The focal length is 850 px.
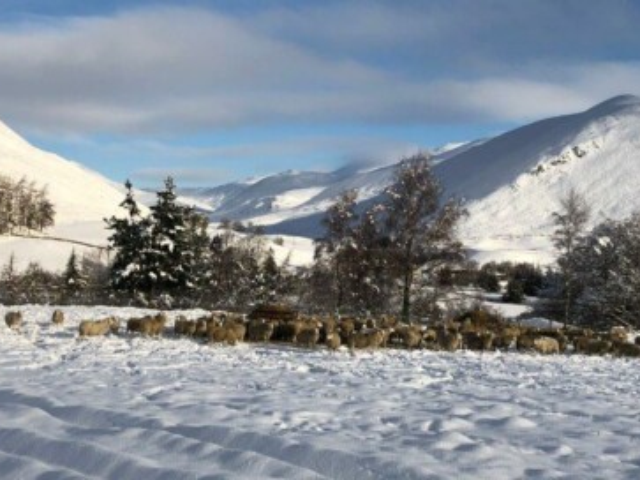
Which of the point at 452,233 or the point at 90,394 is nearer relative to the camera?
the point at 90,394

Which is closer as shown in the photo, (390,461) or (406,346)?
(390,461)

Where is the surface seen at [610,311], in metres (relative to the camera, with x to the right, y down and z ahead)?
(14.48, 3.56, 42.78)

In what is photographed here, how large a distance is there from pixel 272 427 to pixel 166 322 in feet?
56.5

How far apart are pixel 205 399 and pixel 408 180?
25.5m

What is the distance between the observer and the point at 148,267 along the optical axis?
46.2m

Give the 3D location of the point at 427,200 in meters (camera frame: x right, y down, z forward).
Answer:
(4.47, -1.65, 35.66)

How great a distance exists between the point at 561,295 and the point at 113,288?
2482 centimetres

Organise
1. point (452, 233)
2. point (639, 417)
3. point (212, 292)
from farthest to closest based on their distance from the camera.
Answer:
point (212, 292) > point (452, 233) > point (639, 417)

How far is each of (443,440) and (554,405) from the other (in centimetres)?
307

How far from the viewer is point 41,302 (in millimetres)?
40810

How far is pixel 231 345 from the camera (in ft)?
67.0

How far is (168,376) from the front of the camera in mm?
13919

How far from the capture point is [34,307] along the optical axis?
30.0 metres

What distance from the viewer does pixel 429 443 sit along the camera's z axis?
861 cm

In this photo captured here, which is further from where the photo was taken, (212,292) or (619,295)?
(212,292)

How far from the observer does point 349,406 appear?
10.9 metres

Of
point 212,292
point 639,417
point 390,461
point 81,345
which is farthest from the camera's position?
point 212,292

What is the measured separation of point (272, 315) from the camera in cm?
2664

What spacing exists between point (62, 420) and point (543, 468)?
221 inches

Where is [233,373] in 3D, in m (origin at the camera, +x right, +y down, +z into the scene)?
(-1.49, 2.29, 14.68)

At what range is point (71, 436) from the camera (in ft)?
30.3

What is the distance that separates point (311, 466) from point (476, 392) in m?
4.98
